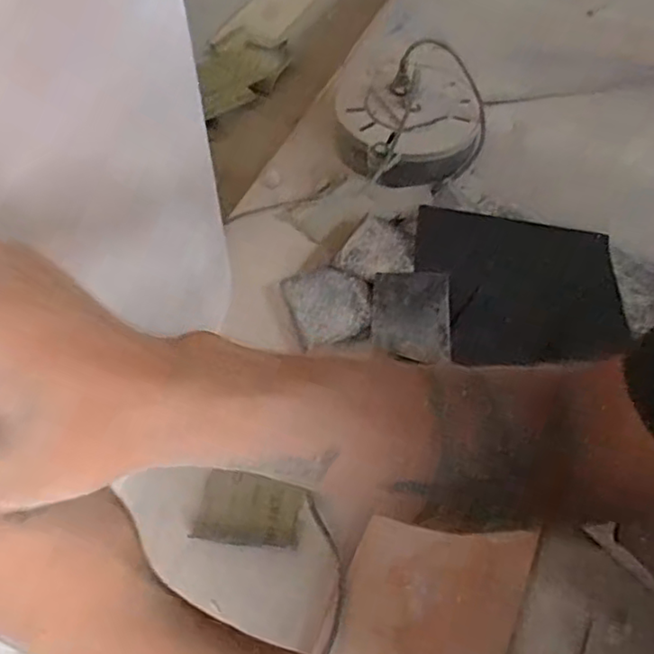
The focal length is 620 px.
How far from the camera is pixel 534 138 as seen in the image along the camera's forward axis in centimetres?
103.4

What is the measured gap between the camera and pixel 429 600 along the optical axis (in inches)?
24.22

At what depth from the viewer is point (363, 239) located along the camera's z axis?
0.85 meters

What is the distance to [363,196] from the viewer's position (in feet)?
3.02

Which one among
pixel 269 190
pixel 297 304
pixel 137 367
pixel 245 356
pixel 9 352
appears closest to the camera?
pixel 9 352

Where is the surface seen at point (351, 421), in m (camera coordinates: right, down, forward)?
(0.012, 0.044, 0.290)

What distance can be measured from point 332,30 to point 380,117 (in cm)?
41.9

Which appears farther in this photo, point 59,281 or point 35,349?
point 59,281

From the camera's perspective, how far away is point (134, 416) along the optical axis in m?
0.23

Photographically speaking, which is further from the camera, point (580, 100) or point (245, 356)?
point (580, 100)

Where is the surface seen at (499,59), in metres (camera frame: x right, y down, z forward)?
(0.319, -0.494, 1.155)

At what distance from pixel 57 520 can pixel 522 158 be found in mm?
952

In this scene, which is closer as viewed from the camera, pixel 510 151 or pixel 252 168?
pixel 510 151

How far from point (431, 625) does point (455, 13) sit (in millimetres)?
1078

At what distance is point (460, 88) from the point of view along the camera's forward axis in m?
0.98

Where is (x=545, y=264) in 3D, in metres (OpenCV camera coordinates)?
(0.295, -0.084, 0.842)

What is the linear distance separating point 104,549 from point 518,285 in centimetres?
69.1

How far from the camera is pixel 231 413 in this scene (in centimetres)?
25.7

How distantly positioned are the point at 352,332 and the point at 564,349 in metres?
0.28

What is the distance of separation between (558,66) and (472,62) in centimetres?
15.4

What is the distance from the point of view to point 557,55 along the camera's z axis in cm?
114.9

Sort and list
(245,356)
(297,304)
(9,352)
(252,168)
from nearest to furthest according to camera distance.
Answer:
1. (9,352)
2. (245,356)
3. (297,304)
4. (252,168)

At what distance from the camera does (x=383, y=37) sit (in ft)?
3.60
